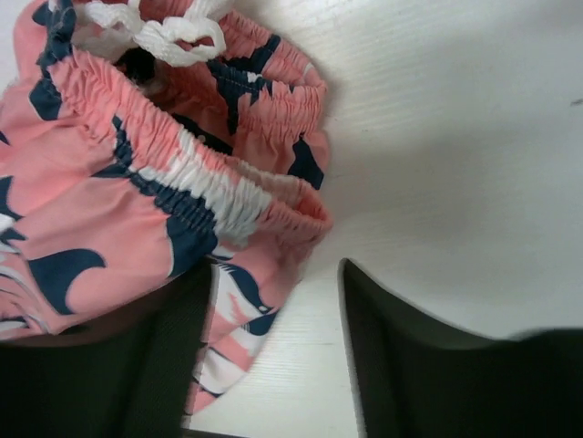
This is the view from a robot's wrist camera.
For the fingers to line up with the pink cloth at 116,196, the hand should shift 5.1cm to the left.
The straight-line distance between the gripper tips and the white drawstring at 126,31 is 10.3cm.
The pink cloth lies at roughly 11.6cm from the camera.
